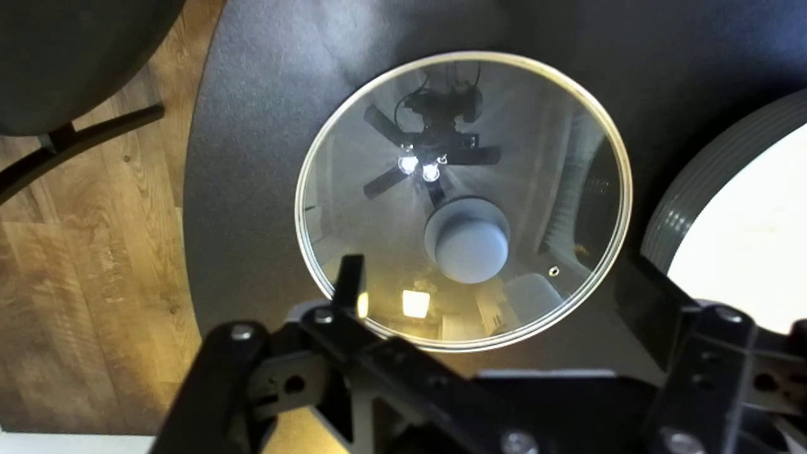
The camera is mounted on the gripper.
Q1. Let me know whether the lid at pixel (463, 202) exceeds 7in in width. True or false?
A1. True.

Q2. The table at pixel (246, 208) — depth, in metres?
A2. Approximately 0.369m.

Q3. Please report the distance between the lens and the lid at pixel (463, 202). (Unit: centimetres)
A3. Looks like 34.3cm.

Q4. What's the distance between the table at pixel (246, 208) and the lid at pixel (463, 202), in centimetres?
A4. They're about 17.2cm apart.

